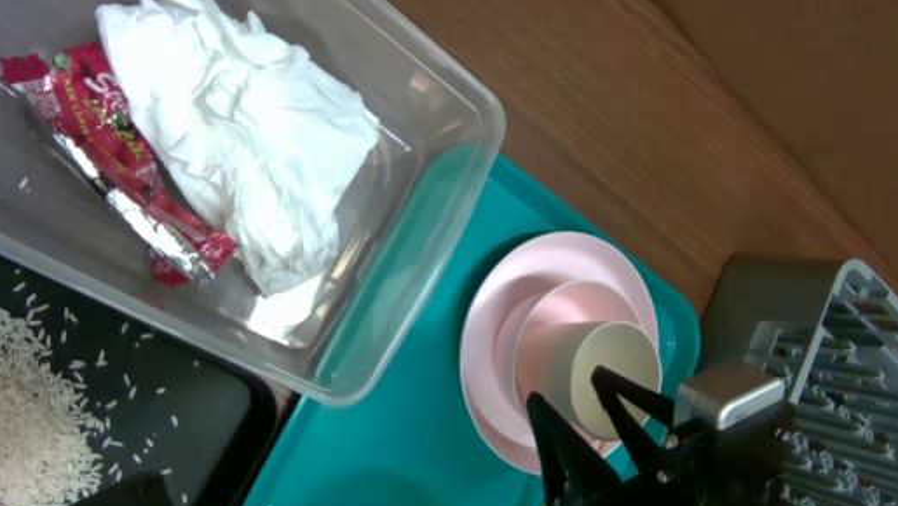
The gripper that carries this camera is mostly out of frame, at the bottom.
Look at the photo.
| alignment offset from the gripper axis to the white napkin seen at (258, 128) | left 11 cm, then up 2 cm |
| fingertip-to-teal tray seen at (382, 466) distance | 31 cm |
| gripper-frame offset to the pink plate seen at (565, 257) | right 9 cm, then down 9 cm, then forward 34 cm |
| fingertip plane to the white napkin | 26 cm |
